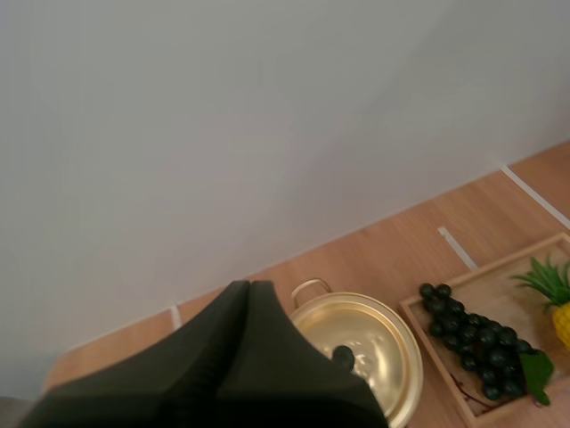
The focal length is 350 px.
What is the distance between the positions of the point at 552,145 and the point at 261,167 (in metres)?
0.548

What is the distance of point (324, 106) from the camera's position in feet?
1.239

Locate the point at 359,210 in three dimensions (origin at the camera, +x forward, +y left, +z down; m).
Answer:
(0.556, -0.109, -0.004)

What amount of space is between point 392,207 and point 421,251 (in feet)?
0.285

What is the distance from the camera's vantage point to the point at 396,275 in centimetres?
53.1

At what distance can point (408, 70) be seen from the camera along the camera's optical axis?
0.382 metres

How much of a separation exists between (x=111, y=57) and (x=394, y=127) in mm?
324

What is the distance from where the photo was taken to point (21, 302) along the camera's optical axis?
43.7cm

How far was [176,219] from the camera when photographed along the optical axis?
1.404 feet

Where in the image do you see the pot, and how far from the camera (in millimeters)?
[374,339], 414 millimeters

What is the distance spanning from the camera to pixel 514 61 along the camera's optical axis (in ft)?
1.416

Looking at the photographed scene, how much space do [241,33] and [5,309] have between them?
1.470 feet

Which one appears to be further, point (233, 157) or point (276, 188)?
point (276, 188)

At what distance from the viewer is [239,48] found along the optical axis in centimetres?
29.5

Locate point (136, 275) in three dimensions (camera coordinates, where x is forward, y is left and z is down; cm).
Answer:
(48.2, 21.6, 8.8)

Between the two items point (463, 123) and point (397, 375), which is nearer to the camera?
point (397, 375)

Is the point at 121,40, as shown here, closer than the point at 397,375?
Yes

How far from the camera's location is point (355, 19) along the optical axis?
1.026ft
